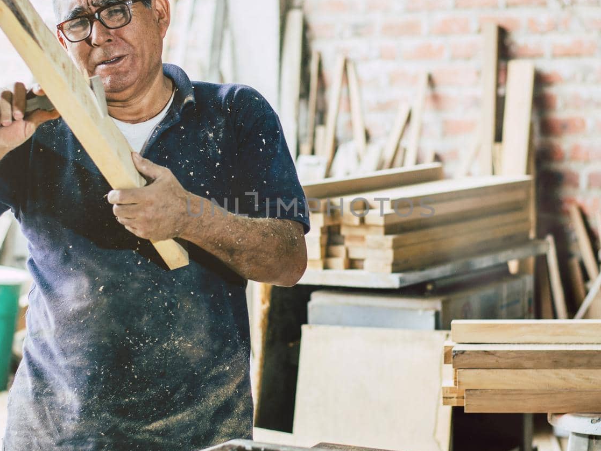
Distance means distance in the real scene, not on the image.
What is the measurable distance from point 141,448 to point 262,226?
0.49m

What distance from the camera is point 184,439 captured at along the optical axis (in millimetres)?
1749

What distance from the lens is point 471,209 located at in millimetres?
3546

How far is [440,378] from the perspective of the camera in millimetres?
3191

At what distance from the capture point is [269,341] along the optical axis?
3592 millimetres

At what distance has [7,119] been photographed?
4.82 feet

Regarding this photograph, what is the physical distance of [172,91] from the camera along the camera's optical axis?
1.92 meters

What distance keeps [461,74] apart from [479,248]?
4.18 feet

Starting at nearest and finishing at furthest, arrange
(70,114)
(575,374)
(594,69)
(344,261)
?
(70,114), (575,374), (344,261), (594,69)

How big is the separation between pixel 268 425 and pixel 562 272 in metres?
1.79

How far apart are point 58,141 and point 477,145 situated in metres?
2.99

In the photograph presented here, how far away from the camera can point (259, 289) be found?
3567mm

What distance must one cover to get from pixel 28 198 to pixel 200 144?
1.20 feet

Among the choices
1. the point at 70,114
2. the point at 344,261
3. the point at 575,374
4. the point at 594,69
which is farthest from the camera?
the point at 594,69

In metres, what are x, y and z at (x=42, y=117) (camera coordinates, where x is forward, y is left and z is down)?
(1.49, 0.43, -0.18)

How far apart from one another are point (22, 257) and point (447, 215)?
9.55ft

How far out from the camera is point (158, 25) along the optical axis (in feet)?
6.12

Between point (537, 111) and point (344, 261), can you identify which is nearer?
point (344, 261)

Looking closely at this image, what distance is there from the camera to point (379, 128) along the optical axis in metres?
4.72

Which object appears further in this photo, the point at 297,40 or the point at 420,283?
the point at 297,40

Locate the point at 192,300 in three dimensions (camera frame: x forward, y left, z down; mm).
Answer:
(1770, 214, 148)

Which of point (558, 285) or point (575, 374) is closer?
point (575, 374)

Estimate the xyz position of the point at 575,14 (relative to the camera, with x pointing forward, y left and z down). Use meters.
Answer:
(4.31, -1.35, -1.03)
